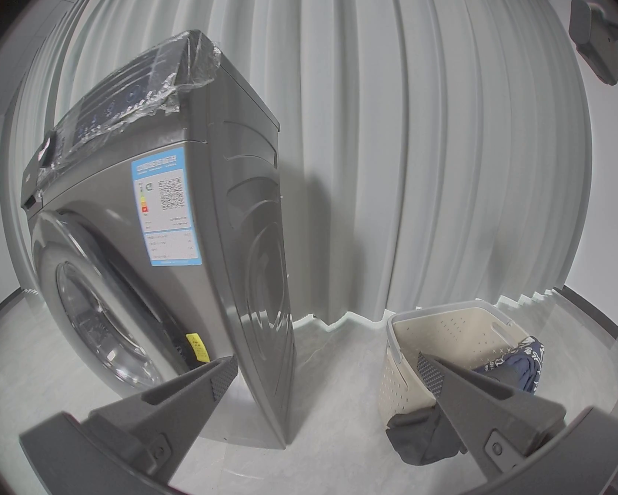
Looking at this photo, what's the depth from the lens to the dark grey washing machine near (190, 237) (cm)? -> around 16.7 centimeters
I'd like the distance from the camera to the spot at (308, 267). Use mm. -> around 848 millimeters
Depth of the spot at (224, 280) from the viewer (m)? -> around 0.204 meters
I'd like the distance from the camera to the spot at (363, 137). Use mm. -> around 668 millimeters
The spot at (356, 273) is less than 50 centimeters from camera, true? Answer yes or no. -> no
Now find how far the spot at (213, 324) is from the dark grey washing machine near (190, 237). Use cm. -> around 10.4 centimeters
